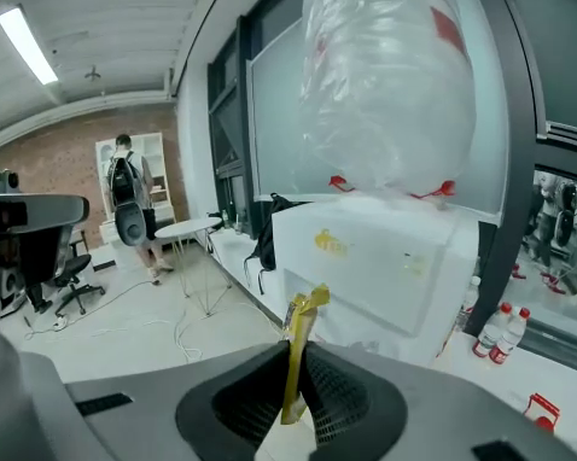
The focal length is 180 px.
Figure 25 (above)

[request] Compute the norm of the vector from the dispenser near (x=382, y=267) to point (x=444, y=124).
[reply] Around 177 mm.
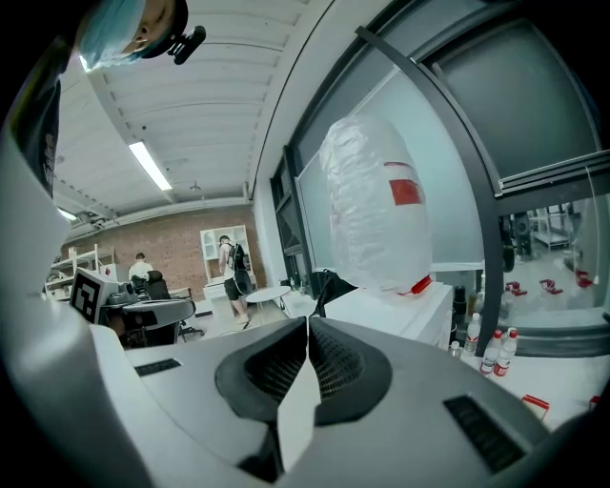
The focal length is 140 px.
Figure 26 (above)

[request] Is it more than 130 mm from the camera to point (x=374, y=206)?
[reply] Yes
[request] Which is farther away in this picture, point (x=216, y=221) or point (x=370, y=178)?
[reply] Point (x=216, y=221), by depth.
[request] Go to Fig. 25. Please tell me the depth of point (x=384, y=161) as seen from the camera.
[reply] Roughly 199 mm.
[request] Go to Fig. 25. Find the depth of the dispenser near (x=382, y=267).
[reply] Close to 191 mm.
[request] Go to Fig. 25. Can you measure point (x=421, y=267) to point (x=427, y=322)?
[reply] My estimate is 66 mm.
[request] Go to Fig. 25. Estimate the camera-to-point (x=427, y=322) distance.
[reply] Around 155 mm.
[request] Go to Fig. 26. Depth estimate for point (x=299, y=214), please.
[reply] Somewhere near 1997 mm.
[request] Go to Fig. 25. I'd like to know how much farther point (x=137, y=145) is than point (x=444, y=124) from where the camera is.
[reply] Something like 2333 mm.
